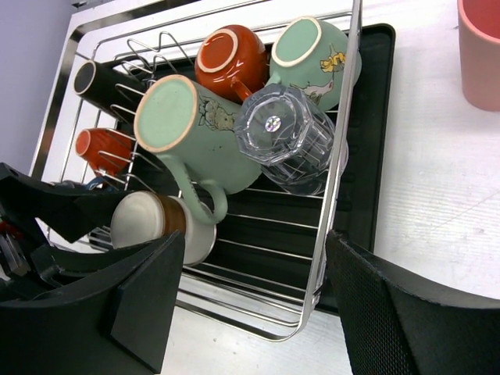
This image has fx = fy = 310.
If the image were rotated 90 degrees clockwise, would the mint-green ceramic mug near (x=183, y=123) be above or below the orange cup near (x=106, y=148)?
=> below
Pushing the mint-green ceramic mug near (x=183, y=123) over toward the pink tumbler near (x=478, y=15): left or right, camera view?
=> right
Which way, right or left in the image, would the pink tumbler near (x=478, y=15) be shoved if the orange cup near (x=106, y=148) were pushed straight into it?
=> right
